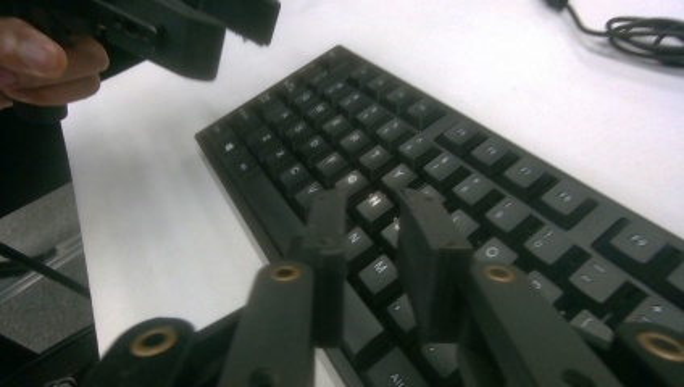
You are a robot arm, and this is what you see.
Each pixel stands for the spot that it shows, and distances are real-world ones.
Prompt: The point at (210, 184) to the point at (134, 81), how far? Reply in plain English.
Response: It's about 19.4 cm.

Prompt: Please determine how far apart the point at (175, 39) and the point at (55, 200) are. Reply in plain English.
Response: They're about 155.3 cm apart.

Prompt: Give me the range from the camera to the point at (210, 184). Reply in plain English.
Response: That's 23.0 cm.

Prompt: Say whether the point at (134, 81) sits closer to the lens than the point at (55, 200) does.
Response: yes

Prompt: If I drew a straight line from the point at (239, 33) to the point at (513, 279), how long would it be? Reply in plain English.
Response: Best guess: 18.4 cm.

